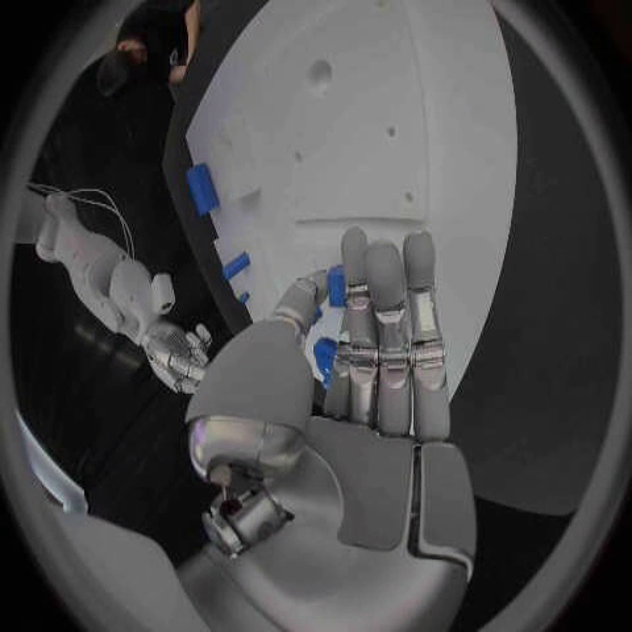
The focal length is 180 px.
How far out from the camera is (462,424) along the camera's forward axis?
0.156 meters

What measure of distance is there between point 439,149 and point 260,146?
5.45 inches

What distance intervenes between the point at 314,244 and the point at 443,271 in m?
0.107

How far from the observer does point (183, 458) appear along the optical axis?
616 millimetres

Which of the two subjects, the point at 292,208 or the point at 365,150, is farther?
the point at 292,208

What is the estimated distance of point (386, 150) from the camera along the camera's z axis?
0.080 metres

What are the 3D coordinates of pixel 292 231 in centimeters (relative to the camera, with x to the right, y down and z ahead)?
(-2.6, -6.5, 16.4)

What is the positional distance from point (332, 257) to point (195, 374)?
0.201 meters

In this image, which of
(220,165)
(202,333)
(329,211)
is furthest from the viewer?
(202,333)

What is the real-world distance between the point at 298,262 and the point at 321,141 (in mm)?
100

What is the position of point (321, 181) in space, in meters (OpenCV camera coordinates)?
(0.002, -0.077, 0.114)

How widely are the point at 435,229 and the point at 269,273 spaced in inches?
7.46

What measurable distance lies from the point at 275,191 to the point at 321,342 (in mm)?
142

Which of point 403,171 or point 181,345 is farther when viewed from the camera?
point 181,345

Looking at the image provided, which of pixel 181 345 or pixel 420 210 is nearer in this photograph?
pixel 420 210

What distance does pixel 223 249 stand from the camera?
0.266m

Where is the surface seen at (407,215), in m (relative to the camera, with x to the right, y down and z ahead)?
(0.053, -0.048, 0.094)

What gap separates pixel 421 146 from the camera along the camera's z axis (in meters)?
0.068

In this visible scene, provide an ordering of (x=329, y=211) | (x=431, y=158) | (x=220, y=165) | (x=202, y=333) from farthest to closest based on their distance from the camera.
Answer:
(x=202, y=333)
(x=220, y=165)
(x=329, y=211)
(x=431, y=158)

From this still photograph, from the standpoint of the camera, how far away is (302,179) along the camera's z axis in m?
0.122

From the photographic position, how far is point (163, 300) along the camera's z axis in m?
0.212

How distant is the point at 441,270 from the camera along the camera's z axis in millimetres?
102

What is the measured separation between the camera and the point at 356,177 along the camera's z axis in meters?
0.099
